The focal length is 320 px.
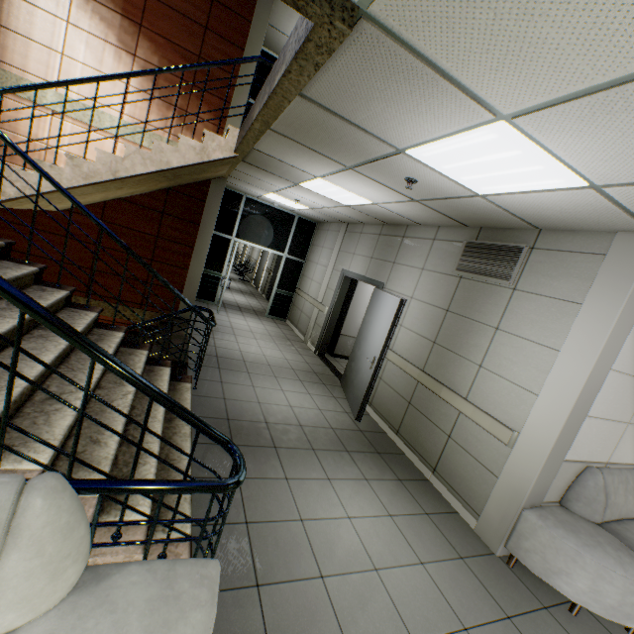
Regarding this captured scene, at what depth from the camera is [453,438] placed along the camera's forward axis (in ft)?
12.9

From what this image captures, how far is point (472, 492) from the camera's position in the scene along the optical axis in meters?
3.56

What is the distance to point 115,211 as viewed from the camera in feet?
20.5

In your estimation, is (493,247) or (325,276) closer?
(493,247)

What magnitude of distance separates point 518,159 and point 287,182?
4.00 m

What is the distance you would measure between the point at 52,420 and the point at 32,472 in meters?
0.47

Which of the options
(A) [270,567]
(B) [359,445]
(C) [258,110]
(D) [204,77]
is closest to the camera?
(A) [270,567]

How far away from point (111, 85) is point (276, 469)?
7.05m

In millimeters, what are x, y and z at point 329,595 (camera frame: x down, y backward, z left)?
(1979, -2250, -88)

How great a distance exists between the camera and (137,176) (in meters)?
4.17

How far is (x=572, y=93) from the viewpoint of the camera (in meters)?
1.48

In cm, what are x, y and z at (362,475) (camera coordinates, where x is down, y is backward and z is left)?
(186, -371, -53)

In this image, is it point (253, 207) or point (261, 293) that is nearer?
point (253, 207)

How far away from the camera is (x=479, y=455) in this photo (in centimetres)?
358

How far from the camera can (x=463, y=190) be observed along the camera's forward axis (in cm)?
313

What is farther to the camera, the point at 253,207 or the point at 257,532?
the point at 253,207

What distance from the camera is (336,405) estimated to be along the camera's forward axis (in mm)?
5355

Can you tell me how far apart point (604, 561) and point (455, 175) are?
139 inches

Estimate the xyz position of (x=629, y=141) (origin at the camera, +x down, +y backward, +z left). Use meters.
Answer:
(-0.92, -1.65, -1.63)

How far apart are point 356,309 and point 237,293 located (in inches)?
237

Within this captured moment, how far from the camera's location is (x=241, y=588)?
211cm

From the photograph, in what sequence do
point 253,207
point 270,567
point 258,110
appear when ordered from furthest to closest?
1. point 253,207
2. point 258,110
3. point 270,567

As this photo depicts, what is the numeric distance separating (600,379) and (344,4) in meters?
3.52
